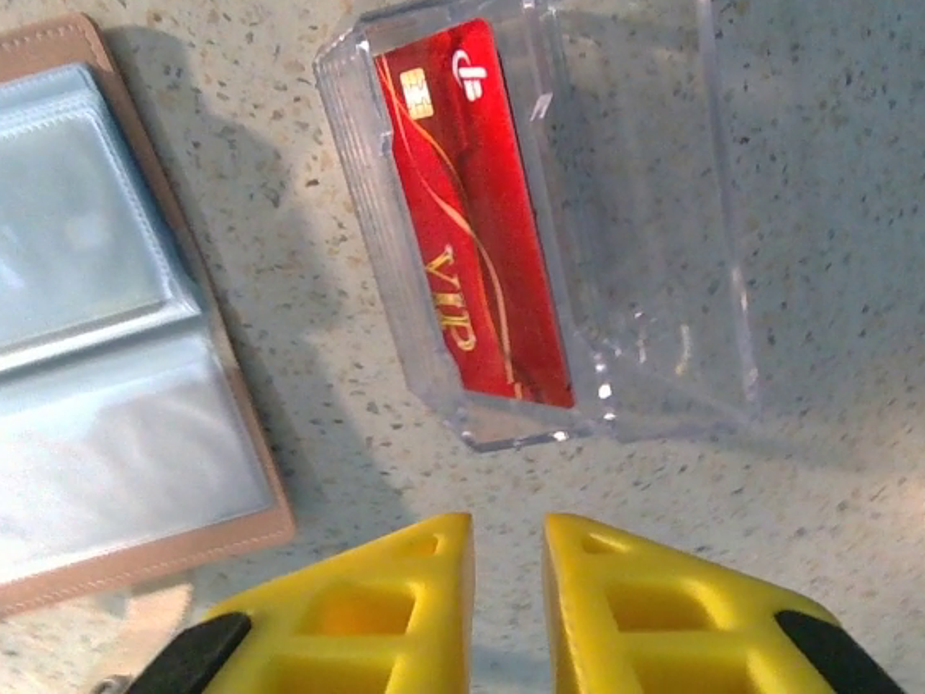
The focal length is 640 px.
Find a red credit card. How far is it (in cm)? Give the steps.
Location: (458, 161)
Edges: (431, 36), (510, 397)
Apparent span = √((510 - 431)² + (397 - 36)²) = 370 px
True span ≈ 8.9 cm
Depth = focal length · true span / apparent span = 640 · 8.9 / 370 = 15.4 cm
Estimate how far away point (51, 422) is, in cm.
18.5
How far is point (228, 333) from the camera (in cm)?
19.3
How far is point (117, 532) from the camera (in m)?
0.197
